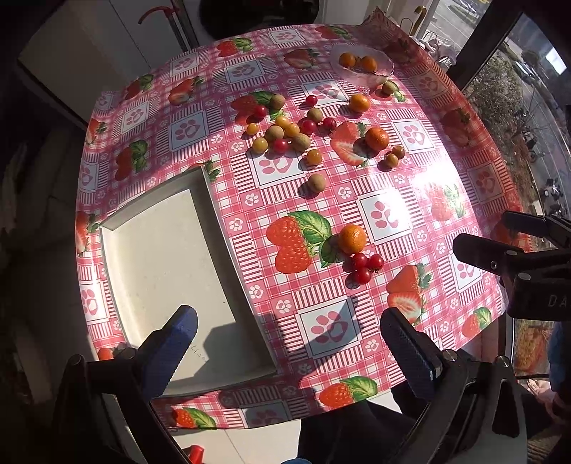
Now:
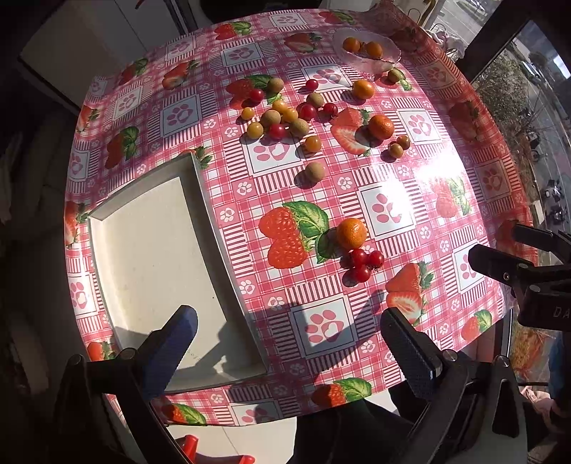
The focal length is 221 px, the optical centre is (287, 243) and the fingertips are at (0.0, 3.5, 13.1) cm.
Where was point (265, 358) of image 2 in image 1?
[274, 359]
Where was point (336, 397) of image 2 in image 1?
[343, 397]
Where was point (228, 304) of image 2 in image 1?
[239, 308]
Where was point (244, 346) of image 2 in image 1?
[253, 349]
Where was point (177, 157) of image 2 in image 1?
[187, 171]
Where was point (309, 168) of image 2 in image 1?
[311, 179]
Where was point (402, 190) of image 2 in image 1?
[398, 197]
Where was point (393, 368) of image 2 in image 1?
[396, 367]
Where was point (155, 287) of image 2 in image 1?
[167, 294]
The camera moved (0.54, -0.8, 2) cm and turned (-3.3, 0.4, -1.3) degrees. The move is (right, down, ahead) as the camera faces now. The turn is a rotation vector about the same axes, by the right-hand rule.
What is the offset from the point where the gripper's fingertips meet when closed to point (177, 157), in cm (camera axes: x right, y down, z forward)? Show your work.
In image 1: (187, 171)
Lens distortion: too large to triangulate
Depth ≈ 24.8 cm
Right of the camera ≈ -14.4 cm
Down from the camera ≈ -11.2 cm
Offset = (right, down, depth) - fingertips = (-14.4, -11.2, 24.8) - (0.0, 3.5, 13.1) = (-14.4, -14.7, 11.7) cm
Would the fingertips close on that exact spot? no
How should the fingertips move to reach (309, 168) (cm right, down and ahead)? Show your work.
In image 1: (311, 179)
Lens distortion: small
Corrected for the turn = (311, 179) rotated by (3.3, -0.4, 1.3) degrees = (311, 166)
Parallax in x = 311 - 309 = 2 px, too small to triangulate
Depth ≈ 26.2 cm
Right of the camera ≈ 2.7 cm
Down from the camera ≈ -9.4 cm
Offset = (right, down, depth) - fingertips = (2.7, -9.4, 26.2) - (0.0, 3.5, 13.1) = (2.7, -12.9, 13.1) cm
Would the fingertips close on that exact spot? no
